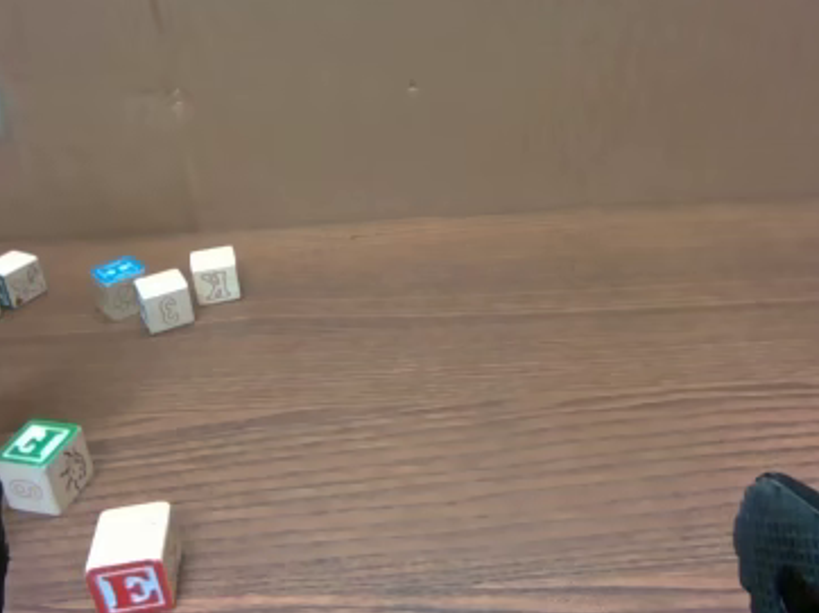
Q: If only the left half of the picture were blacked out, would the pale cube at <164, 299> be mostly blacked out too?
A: yes
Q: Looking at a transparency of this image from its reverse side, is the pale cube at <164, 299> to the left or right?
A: right
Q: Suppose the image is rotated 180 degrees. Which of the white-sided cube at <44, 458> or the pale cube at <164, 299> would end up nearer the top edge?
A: the white-sided cube
